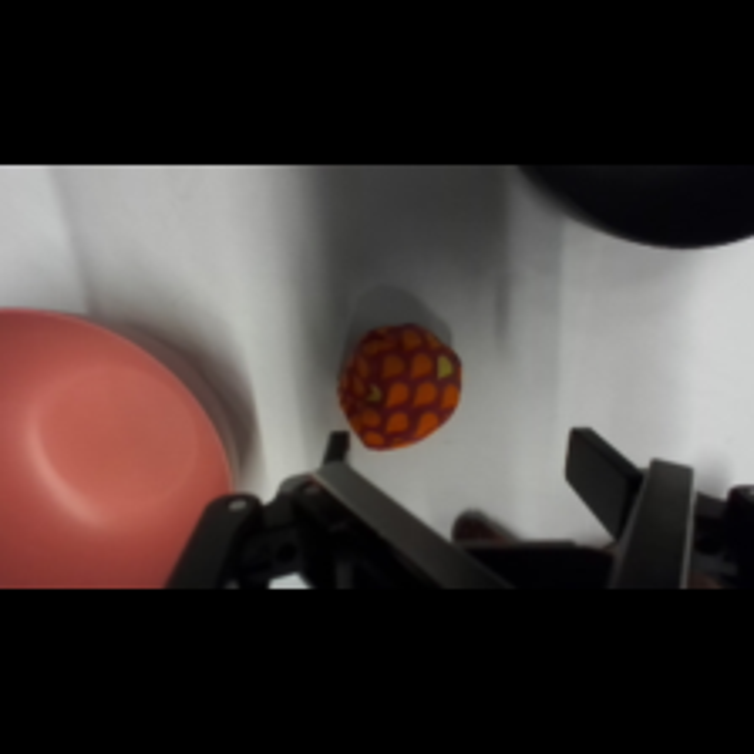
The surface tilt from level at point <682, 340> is 0°.
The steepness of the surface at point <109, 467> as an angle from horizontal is 2°.
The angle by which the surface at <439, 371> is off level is 24°.
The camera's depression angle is 76°.
